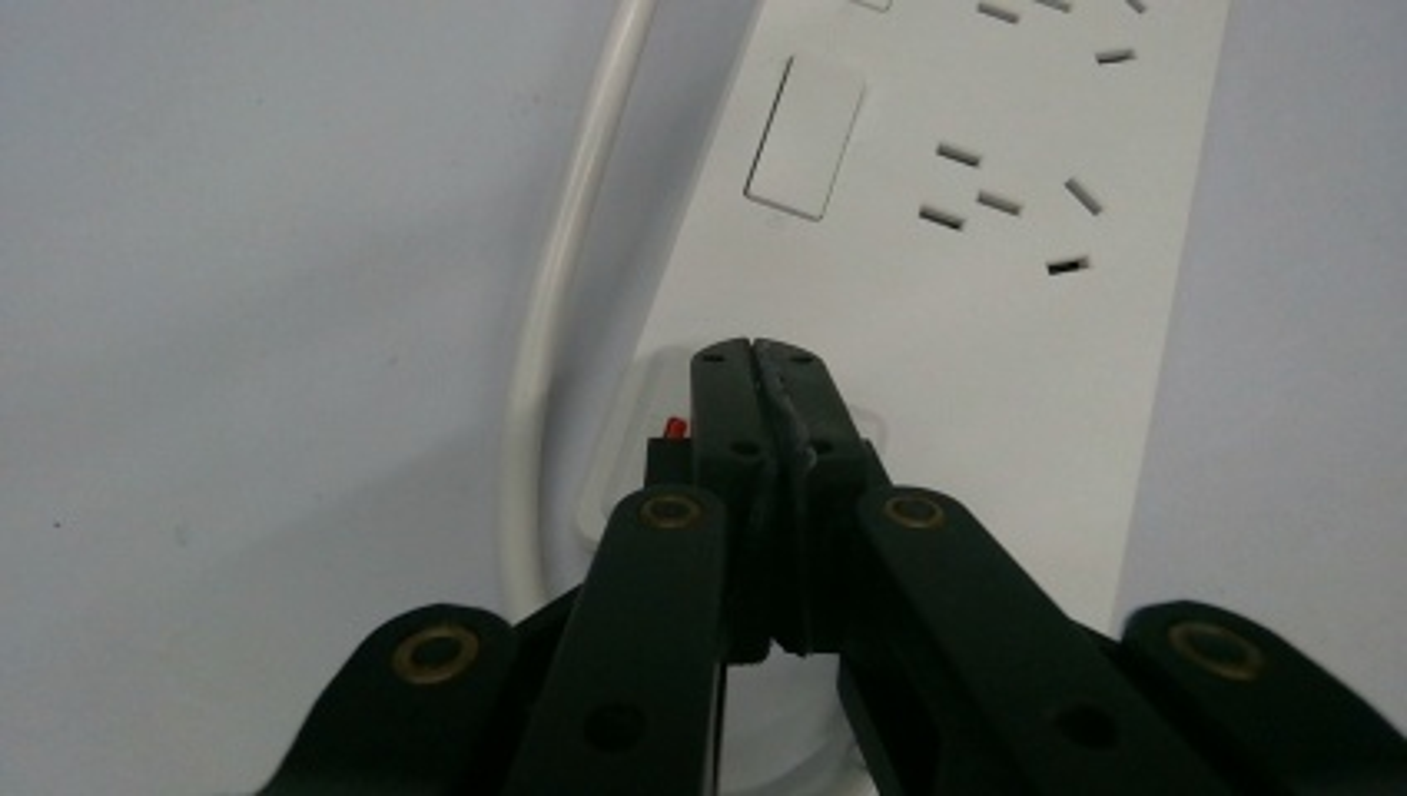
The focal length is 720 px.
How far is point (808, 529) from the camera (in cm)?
7.9
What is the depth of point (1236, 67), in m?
0.161
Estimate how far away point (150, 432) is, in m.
0.130
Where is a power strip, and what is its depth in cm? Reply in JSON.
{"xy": [934, 223], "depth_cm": 12.1}
